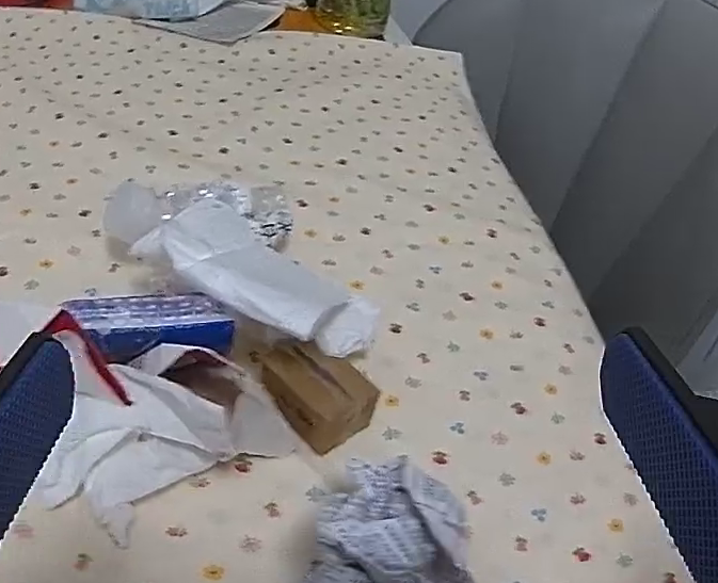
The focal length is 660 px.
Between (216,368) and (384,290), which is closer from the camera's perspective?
(216,368)

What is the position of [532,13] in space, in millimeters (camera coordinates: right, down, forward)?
(214, -327, 719)

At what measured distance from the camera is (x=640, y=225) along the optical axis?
66.3cm

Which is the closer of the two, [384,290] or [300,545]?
[300,545]

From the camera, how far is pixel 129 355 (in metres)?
0.261

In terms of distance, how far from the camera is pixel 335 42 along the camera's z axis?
65.6cm

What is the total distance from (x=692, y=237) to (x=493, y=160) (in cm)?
22.9

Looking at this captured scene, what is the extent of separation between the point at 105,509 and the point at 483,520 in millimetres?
156

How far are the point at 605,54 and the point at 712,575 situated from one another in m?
0.727

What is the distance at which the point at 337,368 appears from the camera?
11.54 inches

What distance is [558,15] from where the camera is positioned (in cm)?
70.7

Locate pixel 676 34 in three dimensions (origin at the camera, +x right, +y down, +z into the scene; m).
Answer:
(0.364, -0.272, 0.636)

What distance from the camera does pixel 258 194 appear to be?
0.394m

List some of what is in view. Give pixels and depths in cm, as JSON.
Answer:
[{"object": "crumpled printed paper ball", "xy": [387, 548], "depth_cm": 19.5}, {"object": "small brown carton", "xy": [317, 395], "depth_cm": 27.9}, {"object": "white crumpled bag", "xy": [248, 271], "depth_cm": 28.3}, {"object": "blue box", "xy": [149, 321], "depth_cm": 26.1}]

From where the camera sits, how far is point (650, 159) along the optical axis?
65.2cm

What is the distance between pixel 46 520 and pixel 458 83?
1.893 ft

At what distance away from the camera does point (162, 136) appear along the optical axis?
0.460 metres
